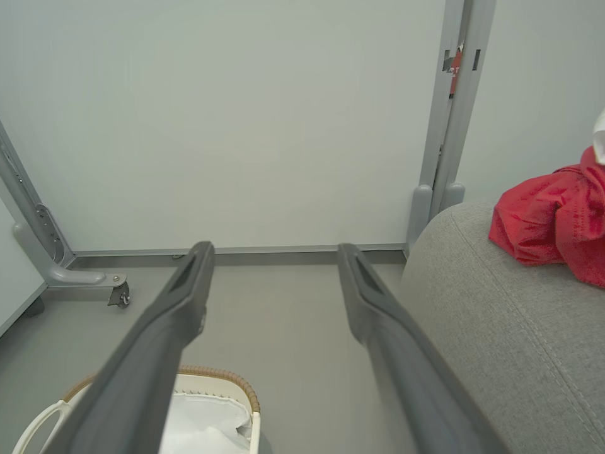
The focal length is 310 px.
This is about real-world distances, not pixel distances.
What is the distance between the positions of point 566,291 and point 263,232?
1.994ft

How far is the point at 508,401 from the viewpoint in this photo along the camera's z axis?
0.896 ft

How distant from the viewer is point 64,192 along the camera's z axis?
0.734 m

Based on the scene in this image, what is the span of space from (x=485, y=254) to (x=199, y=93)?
0.573 m

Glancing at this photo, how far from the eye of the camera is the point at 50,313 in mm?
747

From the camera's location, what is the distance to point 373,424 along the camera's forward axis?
527 millimetres

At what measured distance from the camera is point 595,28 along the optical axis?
1.869 ft

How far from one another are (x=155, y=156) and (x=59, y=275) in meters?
0.400

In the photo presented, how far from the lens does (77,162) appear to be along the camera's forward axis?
691 mm

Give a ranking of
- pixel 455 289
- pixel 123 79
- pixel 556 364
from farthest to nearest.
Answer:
pixel 123 79 > pixel 455 289 > pixel 556 364

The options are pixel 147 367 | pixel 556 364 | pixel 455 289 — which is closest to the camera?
pixel 147 367

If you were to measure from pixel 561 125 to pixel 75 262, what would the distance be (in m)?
1.265

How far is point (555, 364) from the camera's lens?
259 millimetres

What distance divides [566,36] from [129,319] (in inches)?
42.23

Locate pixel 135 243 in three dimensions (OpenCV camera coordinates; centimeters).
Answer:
(-46.8, 4.8, 82.2)

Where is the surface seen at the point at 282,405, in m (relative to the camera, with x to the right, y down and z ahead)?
(-0.035, 0.319, 0.553)

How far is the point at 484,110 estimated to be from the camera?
65.2 centimetres

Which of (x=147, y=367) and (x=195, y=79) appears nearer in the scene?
(x=147, y=367)

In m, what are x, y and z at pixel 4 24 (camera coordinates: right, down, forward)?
(-0.592, -0.408, 0.522)

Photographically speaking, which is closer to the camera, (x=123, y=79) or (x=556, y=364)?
(x=556, y=364)

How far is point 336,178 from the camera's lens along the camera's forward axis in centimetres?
72.4

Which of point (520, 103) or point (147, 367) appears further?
point (520, 103)

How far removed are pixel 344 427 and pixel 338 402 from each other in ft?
0.139
